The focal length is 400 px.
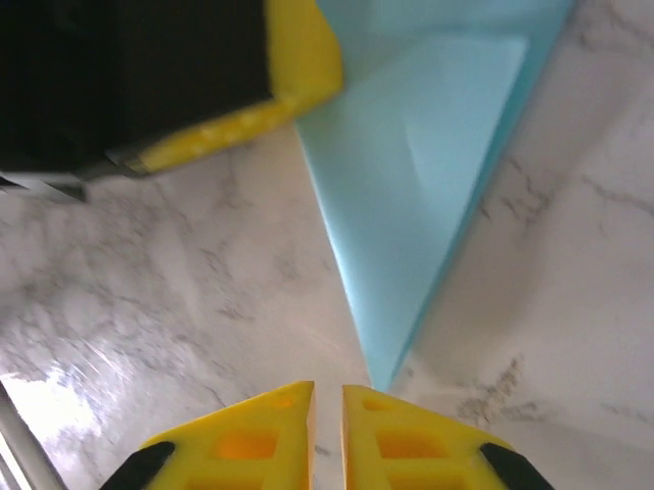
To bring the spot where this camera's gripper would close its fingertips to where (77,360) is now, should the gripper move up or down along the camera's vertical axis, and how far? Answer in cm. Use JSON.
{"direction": "down", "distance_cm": 2.0}

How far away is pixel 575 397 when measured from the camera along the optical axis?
0.092 metres

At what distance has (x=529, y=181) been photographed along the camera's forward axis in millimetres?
97

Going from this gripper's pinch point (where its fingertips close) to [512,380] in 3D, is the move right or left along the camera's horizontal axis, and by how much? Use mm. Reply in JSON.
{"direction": "right", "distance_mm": 45}

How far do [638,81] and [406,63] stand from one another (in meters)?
0.055

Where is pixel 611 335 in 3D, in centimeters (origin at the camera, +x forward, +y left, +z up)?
(8.9, -6.4, -1.9)

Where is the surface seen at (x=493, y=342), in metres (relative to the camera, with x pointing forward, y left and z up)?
(0.101, -0.042, -0.024)

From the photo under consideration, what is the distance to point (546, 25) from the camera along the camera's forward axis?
3.76 inches

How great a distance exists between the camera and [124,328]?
0.178 metres

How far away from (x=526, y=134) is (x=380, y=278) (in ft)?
0.174

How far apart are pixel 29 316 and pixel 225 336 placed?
149 mm

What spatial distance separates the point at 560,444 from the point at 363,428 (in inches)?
2.24

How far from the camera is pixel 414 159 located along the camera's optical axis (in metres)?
0.112

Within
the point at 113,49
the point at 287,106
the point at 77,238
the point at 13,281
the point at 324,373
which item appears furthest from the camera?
the point at 13,281

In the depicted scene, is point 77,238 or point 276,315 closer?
point 276,315

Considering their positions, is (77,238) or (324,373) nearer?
(324,373)

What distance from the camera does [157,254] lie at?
6.55 inches

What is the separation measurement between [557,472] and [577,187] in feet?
0.220

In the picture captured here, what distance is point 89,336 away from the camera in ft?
0.630

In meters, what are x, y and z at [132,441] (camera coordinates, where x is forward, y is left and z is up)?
(0.175, 0.085, -0.085)

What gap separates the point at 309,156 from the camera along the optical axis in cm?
12.9

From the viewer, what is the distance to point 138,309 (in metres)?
0.173

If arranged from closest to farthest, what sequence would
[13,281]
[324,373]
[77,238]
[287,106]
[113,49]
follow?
[113,49]
[287,106]
[324,373]
[77,238]
[13,281]

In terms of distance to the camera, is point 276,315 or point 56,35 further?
point 276,315

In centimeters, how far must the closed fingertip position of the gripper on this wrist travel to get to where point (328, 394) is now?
3.4

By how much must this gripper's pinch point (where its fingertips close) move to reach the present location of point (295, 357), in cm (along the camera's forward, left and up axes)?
(3.8, 1.1, 0.0)
